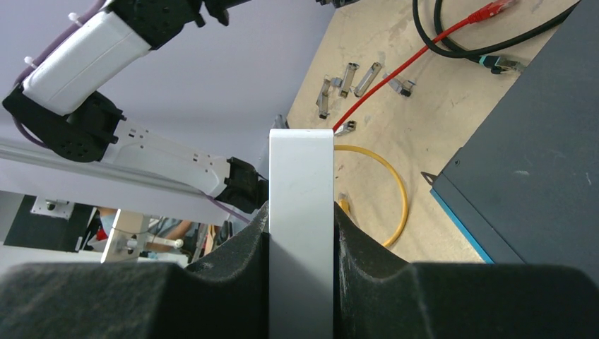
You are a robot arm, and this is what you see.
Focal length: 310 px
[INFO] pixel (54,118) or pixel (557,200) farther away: pixel (54,118)
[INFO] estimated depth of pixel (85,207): 47.6 inches
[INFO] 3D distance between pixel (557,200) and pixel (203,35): 28.2 inches
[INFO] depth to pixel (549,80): 7.7 inches
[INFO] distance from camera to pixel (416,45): 15.5 inches
